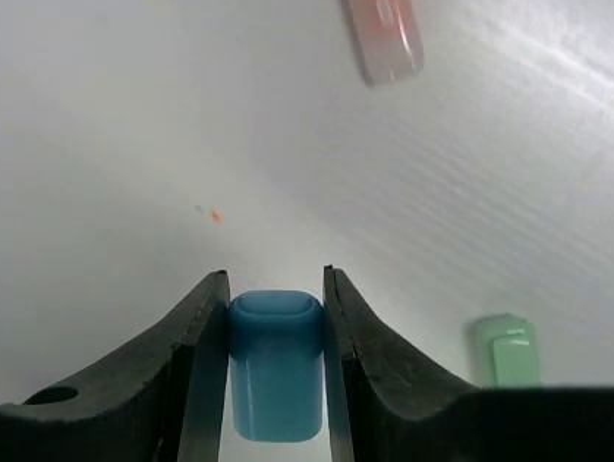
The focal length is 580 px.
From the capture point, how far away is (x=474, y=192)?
23.8 cm

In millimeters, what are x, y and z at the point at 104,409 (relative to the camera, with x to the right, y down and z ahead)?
(-22, 20, 64)

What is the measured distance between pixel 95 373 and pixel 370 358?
41 millimetres

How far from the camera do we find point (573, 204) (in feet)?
0.775

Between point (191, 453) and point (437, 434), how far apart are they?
5.2 centimetres

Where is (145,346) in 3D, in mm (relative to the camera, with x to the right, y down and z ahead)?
(-26, 19, 95)

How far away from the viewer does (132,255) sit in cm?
25.4

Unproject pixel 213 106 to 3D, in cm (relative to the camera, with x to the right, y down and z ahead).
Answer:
(-3.9, -5.2, 23.9)

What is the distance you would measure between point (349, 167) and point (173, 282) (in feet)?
0.300

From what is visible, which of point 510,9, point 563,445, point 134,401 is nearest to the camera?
point 563,445

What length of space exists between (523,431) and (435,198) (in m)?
0.212

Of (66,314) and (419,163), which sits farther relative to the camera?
(66,314)

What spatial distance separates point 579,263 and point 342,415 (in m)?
0.185

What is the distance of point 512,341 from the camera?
9.39 inches

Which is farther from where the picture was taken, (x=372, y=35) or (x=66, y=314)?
(x=66, y=314)

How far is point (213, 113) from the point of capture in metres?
0.240

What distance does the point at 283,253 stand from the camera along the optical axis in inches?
9.80

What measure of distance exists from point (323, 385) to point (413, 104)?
132mm

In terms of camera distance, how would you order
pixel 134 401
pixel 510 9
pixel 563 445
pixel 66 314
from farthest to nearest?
pixel 66 314 > pixel 510 9 > pixel 134 401 > pixel 563 445

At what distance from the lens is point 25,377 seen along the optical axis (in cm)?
26.8

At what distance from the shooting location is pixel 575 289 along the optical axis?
0.797 ft

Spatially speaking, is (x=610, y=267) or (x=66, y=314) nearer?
(x=610, y=267)

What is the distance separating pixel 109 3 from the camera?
0.768ft
